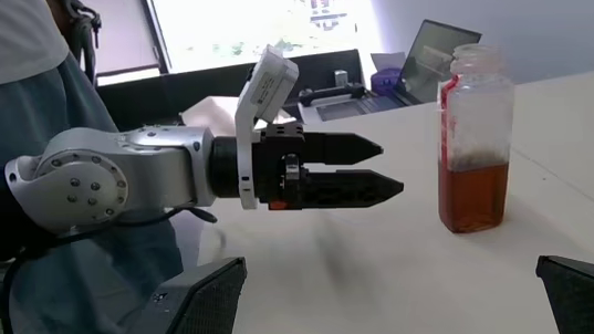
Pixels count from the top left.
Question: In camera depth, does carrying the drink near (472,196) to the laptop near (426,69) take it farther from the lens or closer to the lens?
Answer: Farther.

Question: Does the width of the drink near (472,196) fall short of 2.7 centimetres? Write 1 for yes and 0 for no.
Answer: 0

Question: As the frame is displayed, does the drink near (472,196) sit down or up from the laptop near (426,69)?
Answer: Down.

